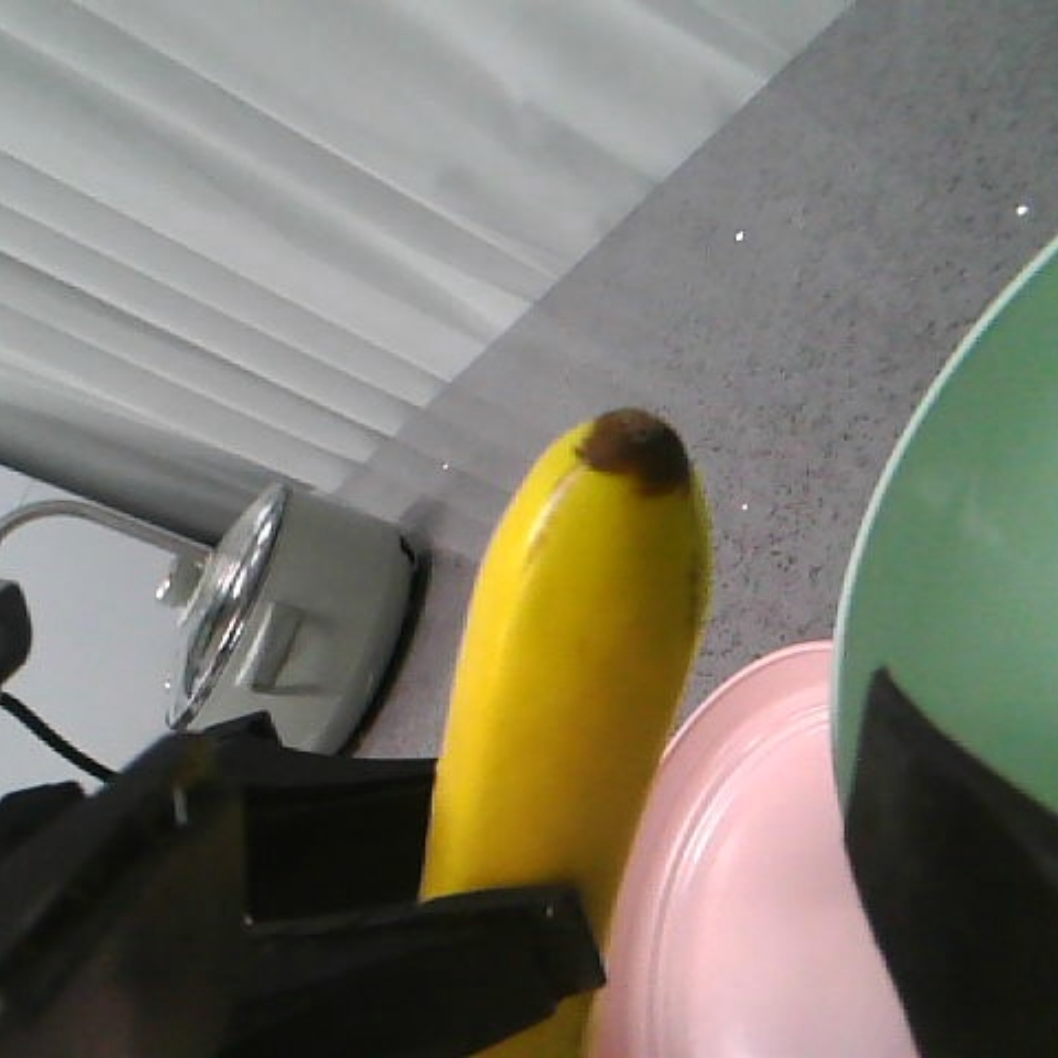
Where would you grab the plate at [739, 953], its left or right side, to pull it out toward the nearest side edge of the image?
right
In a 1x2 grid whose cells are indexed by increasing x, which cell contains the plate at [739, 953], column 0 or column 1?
column 1
